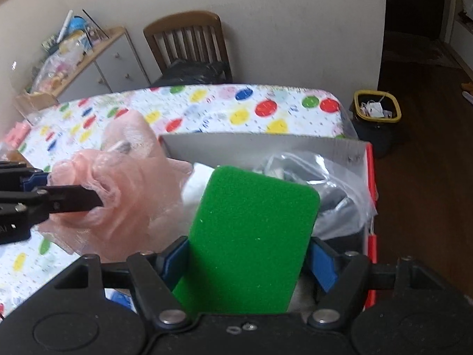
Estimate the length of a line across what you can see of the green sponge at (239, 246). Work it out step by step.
Actual span ≈ 6.1 cm
Endpoints: (189, 232), (302, 264)
Span in pixels = √((302 - 189)² + (264 - 232)²) = 117 px
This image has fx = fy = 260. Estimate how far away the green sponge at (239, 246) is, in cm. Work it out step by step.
Distance = focal length × actual span / span in pixels = 260 × 6.1 / 117 = 13.6 cm
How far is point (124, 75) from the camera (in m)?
1.171
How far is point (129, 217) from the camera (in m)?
0.167
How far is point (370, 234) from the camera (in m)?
0.220
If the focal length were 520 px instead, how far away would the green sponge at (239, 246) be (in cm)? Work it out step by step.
Distance = focal length × actual span / span in pixels = 520 × 6.1 / 117 = 27.1 cm
